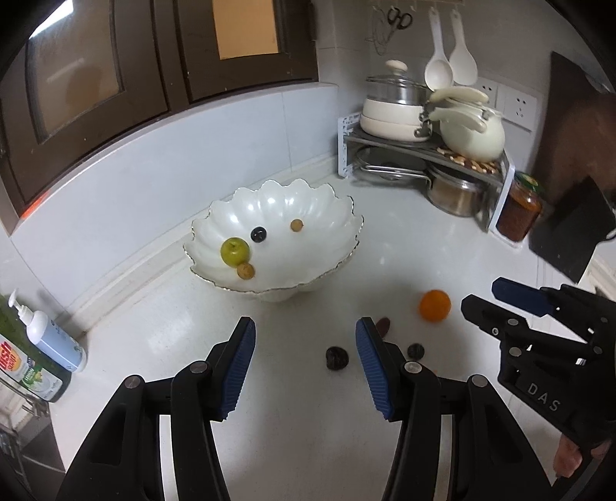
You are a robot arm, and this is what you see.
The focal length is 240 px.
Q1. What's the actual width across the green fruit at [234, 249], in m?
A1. 0.047

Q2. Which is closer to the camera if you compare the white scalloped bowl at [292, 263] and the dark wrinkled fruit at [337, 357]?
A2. dark wrinkled fruit

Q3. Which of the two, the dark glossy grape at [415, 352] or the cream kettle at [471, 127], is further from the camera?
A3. cream kettle

